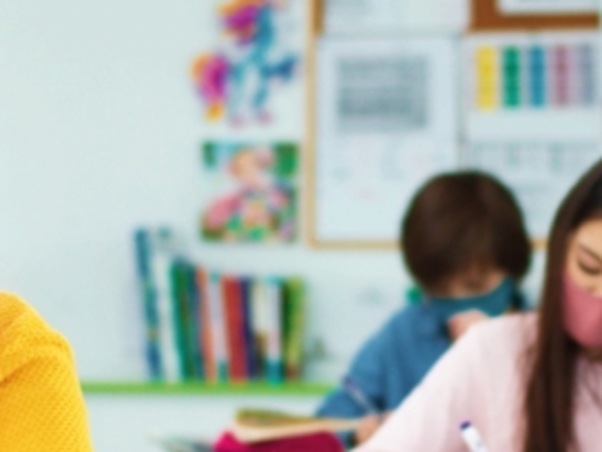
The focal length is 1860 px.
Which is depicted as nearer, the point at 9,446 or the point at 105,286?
the point at 9,446

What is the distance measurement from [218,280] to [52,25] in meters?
0.85

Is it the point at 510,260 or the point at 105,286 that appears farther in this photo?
the point at 105,286

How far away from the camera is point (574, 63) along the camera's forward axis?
4.74 metres

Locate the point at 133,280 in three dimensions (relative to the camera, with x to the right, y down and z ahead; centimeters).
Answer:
(-44, 14, 493)

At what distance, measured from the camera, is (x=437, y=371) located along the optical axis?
2769mm

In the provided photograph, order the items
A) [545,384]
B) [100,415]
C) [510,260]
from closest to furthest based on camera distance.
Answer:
1. [545,384]
2. [510,260]
3. [100,415]

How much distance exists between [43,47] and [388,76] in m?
0.94

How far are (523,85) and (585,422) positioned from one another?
7.07 feet

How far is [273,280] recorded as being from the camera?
4.77m

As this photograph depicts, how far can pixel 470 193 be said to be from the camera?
3.73m

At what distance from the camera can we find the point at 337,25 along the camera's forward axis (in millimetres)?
4889

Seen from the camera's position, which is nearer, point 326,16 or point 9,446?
point 9,446

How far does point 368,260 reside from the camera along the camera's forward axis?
4843mm

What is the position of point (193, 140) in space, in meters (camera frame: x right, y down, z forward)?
(-0.28, -0.22, 4.94)

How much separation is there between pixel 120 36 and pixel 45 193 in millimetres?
463

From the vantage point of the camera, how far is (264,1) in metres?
4.92

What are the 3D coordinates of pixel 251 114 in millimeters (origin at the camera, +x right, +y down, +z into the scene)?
(-130, -293, 4920)

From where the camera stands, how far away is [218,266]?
16.1 feet

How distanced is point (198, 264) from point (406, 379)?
138 centimetres

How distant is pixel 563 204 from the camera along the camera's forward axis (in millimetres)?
2759

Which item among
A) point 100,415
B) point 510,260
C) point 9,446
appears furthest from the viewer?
point 100,415

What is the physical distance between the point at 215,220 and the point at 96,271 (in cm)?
35
